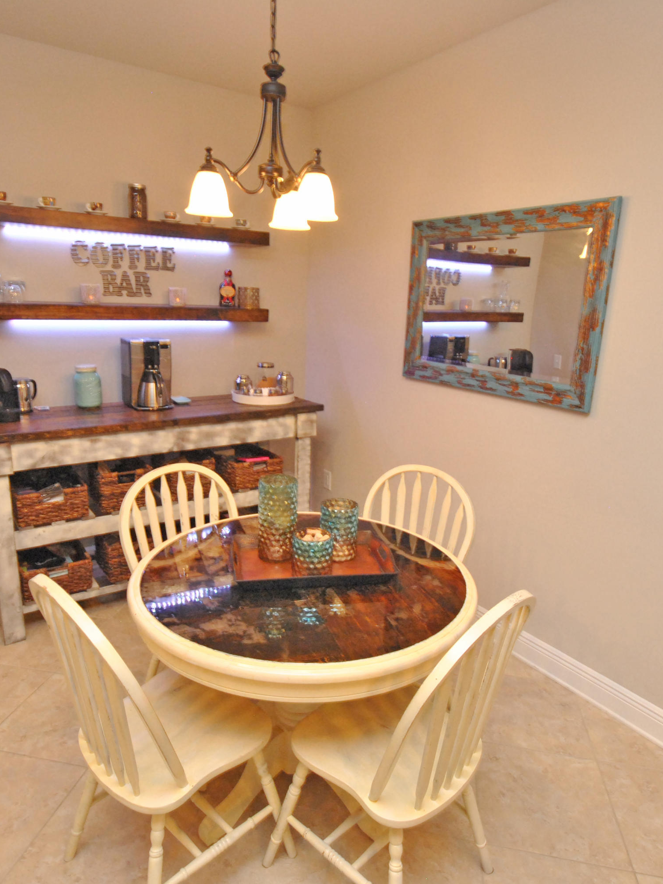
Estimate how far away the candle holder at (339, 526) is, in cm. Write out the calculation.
Endpoints: (339, 498), (339, 561)
Actual size ~ 21.0 cm
Size in pixels = 561 - 498 = 63 px
Focal length ~ 550 px
Depth = focal length * actual size / size in pixels = 550 * 21.0 / 63 = 183.3 cm
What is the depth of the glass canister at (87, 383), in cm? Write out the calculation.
Endpoints: (86, 364), (89, 408)
Actual size ~ 24.3 cm
Size in pixels = sqrt((89 - 86)**2 + (408 - 364)**2) = 44 px
Depth = focal length * actual size / size in pixels = 550 * 24.3 / 44 = 303.8 cm
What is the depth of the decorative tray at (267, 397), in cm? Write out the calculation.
Endpoints: (231, 397), (294, 395)
Actual size ~ 38.8 cm
Size in pixels = sqrt((294 - 231)**2 + (397 - 395)**2) = 63 px
Depth = focal length * actual size / size in pixels = 550 * 38.8 / 63 = 338.7 cm
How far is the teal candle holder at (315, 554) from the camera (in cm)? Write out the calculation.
Endpoints: (312, 527), (312, 575)
Actual size ~ 14.8 cm
Size in pixels = 575 - 527 = 48 px
Depth = focal length * actual size / size in pixels = 550 * 14.8 / 48 = 169.6 cm
